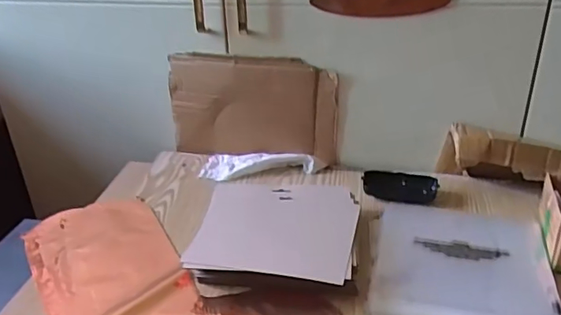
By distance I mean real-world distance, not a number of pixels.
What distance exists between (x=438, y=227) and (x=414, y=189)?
0.297 ft

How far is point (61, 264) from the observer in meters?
0.67

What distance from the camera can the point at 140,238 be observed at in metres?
0.72

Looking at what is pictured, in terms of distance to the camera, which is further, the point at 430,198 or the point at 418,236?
the point at 430,198

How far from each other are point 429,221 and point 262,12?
396 mm

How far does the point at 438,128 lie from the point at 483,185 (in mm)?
112

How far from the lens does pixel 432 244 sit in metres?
0.67

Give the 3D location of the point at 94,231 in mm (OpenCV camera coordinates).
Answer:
(-265, 106, 730)

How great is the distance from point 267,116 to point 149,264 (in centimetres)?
31.8

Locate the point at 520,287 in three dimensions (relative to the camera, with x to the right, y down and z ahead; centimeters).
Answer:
(27.8, 15.0, 59.2)

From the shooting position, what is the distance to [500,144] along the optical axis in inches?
30.28

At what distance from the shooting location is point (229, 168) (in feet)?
2.82

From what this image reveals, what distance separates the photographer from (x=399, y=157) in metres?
0.85

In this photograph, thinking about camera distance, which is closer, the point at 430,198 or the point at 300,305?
the point at 300,305

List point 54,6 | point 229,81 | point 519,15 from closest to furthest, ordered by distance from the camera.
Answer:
point 519,15 → point 229,81 → point 54,6

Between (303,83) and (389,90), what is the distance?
0.14 m

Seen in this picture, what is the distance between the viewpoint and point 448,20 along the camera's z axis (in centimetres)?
74.9

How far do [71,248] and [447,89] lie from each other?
1.965ft

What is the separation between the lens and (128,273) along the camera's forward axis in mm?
658

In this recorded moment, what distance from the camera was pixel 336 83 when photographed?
81.3 cm

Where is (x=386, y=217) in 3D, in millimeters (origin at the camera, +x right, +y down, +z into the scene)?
(151, 86, 726)

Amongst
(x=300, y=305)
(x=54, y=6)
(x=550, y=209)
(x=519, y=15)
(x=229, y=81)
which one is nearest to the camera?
(x=300, y=305)

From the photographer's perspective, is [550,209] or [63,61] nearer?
[550,209]
